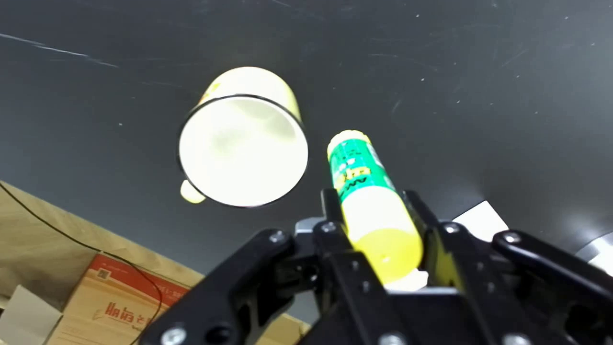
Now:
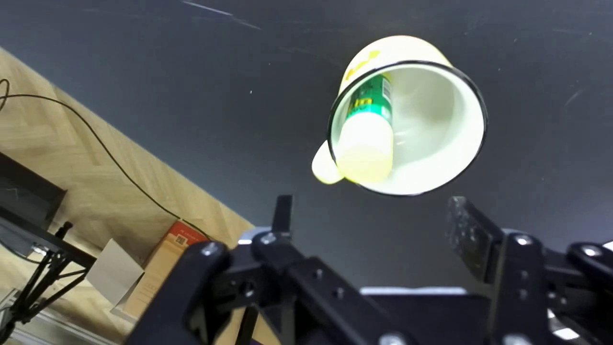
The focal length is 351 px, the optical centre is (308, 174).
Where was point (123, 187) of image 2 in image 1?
[29, 226]
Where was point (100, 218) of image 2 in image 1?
[6, 264]
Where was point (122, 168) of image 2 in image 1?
[26, 206]
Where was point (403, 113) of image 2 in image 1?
[263, 131]
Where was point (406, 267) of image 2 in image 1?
hidden
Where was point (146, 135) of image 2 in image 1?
[18, 174]
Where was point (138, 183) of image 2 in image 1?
[47, 219]
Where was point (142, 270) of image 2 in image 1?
[60, 313]
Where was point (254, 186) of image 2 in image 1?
[141, 211]
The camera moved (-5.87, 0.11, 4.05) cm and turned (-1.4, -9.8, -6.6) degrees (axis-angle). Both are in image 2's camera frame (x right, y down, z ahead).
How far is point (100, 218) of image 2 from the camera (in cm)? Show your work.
In image 1: (6, 264)
Lens distortion: small
Corrected for the turn = (6, 264) rotated by (1.4, 9.8, 6.6) degrees = (92, 217)
Parallax in x = 92 - 100 = -8 px, too small to triangulate
Depth: about 152.3 cm
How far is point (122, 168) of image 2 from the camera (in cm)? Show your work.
In image 1: (26, 206)
Lens distortion: small
Corrected for the turn = (26, 206) rotated by (1.4, 9.8, 6.6) degrees = (113, 169)
Parallax in x = 113 - 122 = -9 px, too small to triangulate
Depth: about 134.5 cm
